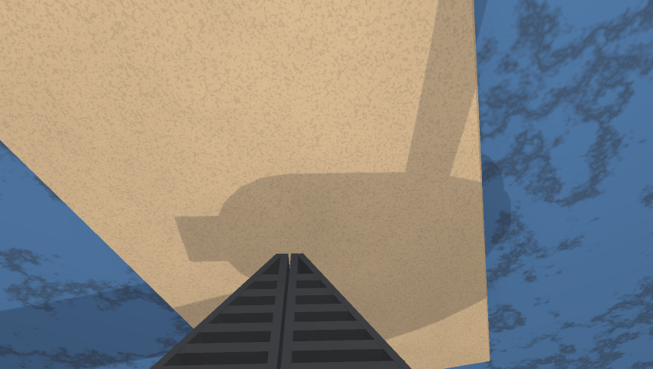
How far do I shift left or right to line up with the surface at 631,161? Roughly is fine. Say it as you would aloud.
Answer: right: five inches
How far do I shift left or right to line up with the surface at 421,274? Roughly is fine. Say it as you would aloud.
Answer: right: two inches
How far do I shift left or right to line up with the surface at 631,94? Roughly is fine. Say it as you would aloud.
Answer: right: five inches
